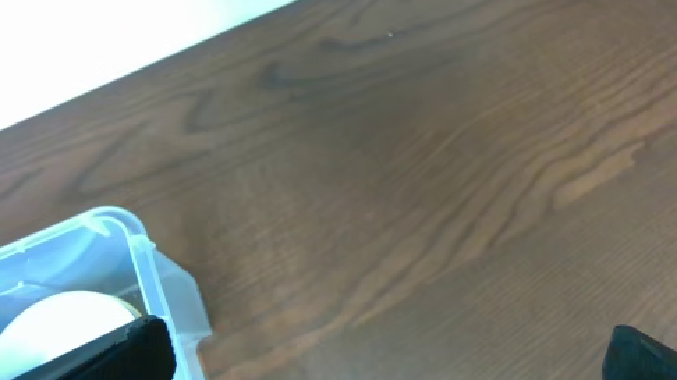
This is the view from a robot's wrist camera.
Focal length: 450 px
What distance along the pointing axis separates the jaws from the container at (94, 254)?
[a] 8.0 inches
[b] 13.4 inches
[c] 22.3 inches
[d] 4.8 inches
[a]
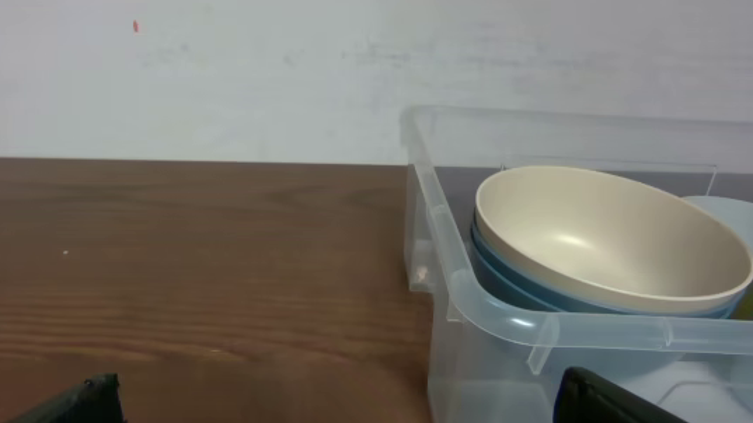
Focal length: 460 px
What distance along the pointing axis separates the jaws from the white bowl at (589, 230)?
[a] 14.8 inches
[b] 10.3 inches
[b]
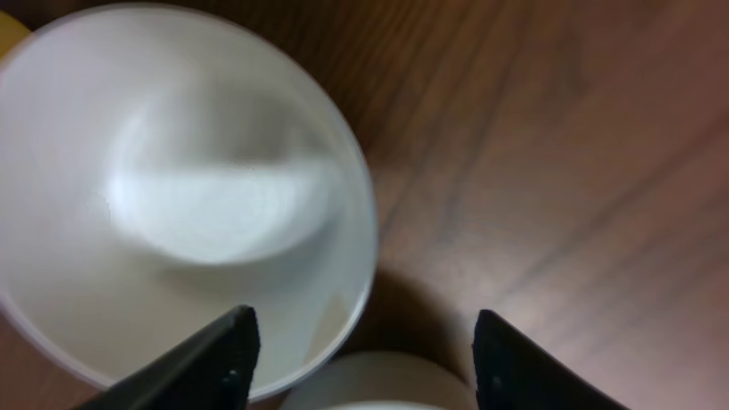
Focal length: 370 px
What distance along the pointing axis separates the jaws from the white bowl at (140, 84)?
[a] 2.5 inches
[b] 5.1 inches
[a]
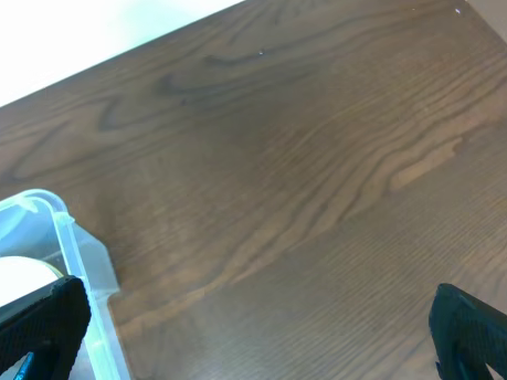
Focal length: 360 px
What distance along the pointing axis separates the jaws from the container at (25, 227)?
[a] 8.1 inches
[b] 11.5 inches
[a]
